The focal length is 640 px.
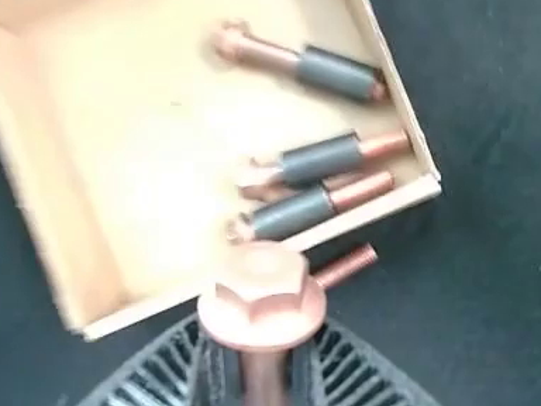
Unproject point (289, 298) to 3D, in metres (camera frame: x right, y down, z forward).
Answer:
(0.003, 0.017, 0.116)

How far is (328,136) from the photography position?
0.296 m

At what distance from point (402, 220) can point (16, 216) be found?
186 mm

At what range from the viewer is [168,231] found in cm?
31.4

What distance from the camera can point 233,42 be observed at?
29.6cm

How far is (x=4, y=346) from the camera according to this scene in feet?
1.040

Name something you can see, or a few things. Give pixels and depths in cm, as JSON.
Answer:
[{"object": "cardboard box", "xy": [31, 207], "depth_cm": 29.2}, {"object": "bare bolt", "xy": [344, 268], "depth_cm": 28.7}, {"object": "copper bolt", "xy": [259, 312], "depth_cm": 11.6}]

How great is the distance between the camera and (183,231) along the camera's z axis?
1.024ft

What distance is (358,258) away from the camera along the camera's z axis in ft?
0.941

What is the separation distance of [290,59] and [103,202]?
115mm

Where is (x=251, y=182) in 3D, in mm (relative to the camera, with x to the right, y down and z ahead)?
(-9, -9, 300)

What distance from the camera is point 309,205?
28.8cm

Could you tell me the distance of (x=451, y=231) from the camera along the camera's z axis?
0.275 metres

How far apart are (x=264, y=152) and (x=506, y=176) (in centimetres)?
11.1

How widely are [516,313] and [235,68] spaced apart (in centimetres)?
17.0

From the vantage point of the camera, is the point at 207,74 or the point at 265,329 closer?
the point at 265,329
